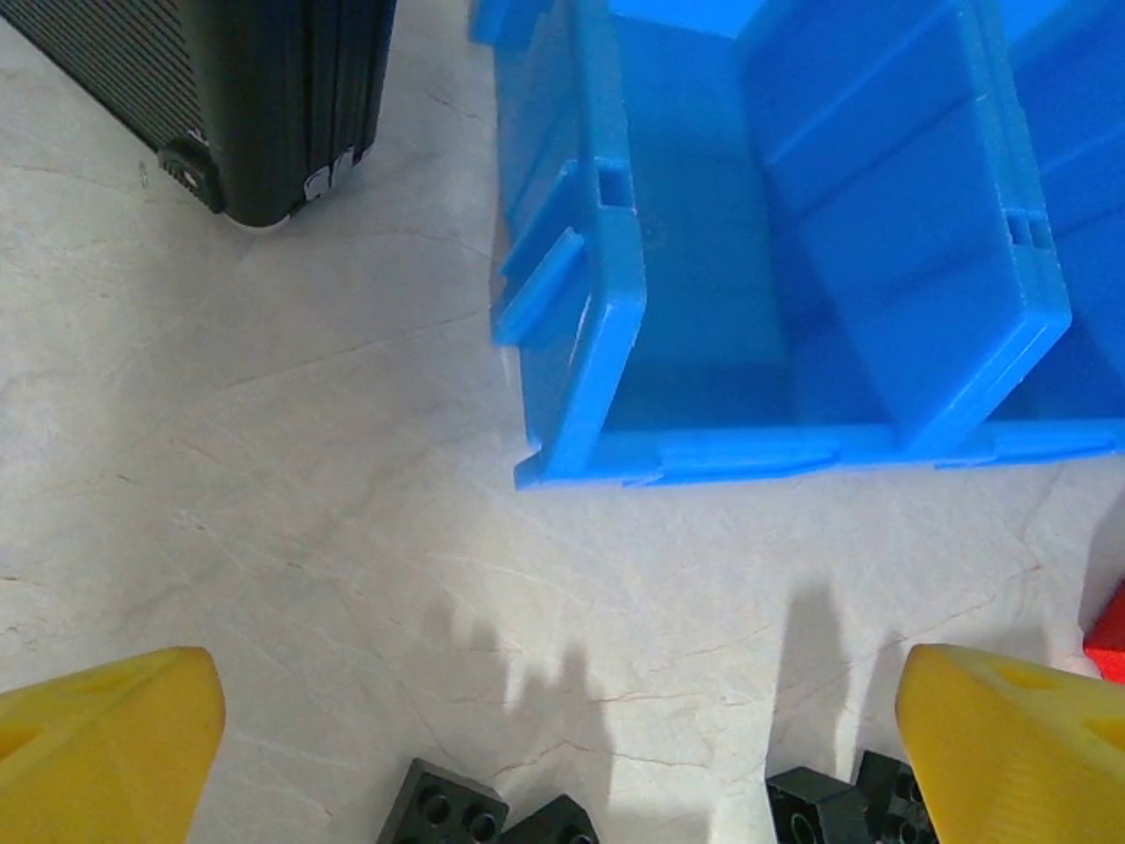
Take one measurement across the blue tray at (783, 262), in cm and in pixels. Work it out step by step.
Physical size ≈ 17.4 cm
Edge pixels: (513, 246), (1045, 208)
Size in the image = √((1045 - 513)² + (246 - 208)²) = 533 px
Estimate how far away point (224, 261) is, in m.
0.24
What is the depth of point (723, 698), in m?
0.27
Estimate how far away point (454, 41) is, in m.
0.29
